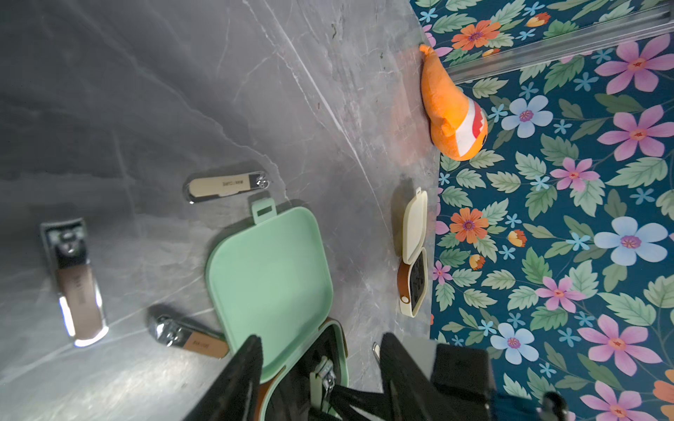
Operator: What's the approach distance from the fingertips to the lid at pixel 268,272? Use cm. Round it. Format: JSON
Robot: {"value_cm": 9}
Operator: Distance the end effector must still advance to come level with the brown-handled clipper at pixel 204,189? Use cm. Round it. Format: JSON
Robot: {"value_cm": 7}
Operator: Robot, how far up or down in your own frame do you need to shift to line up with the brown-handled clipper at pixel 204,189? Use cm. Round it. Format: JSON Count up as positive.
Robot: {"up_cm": 3}
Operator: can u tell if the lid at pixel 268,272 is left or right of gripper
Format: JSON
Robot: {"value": "left"}
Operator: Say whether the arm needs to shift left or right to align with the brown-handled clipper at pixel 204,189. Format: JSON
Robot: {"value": "left"}
